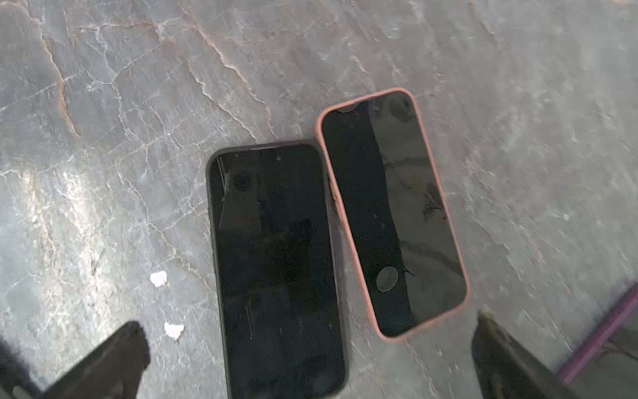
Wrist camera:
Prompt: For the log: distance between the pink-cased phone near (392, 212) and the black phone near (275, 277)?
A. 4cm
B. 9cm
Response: B

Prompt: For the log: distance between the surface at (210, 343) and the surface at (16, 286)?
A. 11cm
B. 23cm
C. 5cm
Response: A

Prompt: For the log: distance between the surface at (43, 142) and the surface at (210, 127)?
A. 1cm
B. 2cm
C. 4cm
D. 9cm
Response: D

